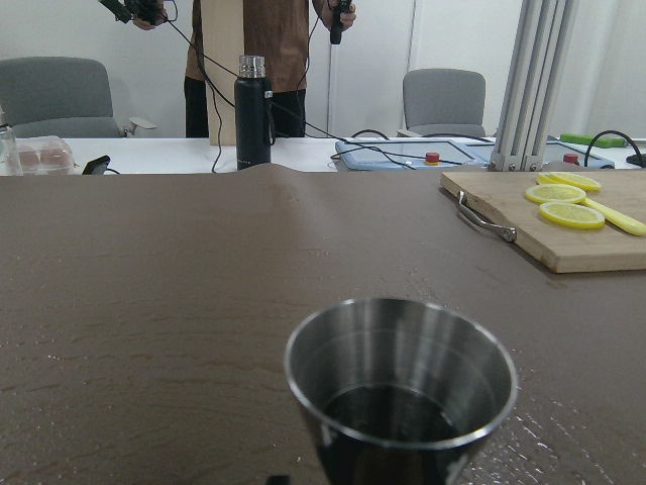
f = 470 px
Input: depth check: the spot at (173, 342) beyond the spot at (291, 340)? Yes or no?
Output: Yes.
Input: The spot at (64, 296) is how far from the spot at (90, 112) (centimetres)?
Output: About 204.4 centimeters.
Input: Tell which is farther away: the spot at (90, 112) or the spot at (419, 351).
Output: The spot at (90, 112).
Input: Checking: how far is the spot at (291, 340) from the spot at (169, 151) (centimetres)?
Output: About 110.9 centimeters.
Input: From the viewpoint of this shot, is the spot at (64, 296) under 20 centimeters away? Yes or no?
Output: No.
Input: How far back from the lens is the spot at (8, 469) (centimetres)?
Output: About 20.3 centimeters.
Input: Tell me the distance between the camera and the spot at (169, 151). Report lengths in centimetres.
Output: About 112.5 centimeters.
